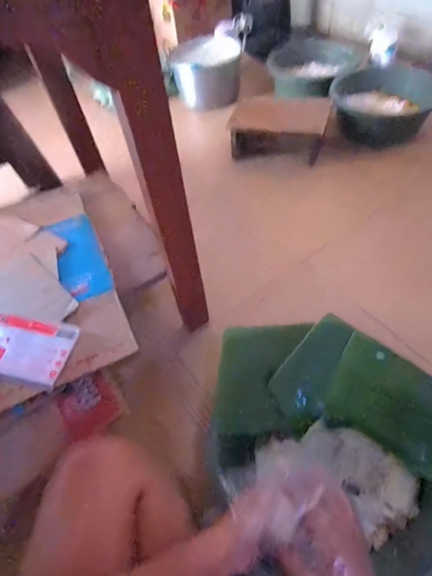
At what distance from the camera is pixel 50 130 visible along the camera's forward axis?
1251 mm

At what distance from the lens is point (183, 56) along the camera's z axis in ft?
4.587

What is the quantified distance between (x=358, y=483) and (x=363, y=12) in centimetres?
197.0

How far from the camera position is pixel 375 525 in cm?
52.6

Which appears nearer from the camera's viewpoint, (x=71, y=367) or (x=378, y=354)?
(x=71, y=367)

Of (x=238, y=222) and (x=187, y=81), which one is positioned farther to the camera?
(x=187, y=81)

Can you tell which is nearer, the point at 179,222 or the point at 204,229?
the point at 179,222

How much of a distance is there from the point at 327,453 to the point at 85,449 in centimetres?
40.1

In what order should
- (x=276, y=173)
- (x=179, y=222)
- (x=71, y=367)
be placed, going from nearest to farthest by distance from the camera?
(x=71, y=367) → (x=179, y=222) → (x=276, y=173)

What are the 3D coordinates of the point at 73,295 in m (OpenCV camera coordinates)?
(-0.252, 0.013, 0.594)

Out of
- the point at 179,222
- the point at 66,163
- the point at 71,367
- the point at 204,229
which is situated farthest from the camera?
the point at 66,163

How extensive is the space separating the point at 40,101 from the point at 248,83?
2.630 ft

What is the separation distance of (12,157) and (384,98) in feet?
4.217

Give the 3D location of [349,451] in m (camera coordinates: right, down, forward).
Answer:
(0.226, 0.277, 0.570)

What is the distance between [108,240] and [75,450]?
0.504 m

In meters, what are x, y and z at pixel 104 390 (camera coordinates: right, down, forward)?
(-0.181, 0.166, 0.548)

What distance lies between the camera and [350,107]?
1.206m

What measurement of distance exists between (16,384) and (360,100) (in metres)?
1.331

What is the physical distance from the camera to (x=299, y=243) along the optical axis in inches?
42.54

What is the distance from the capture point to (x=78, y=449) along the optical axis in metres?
0.506

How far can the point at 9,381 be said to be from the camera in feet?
1.620

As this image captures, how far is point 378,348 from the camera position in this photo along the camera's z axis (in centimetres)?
56.9

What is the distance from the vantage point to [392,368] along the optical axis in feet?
1.825
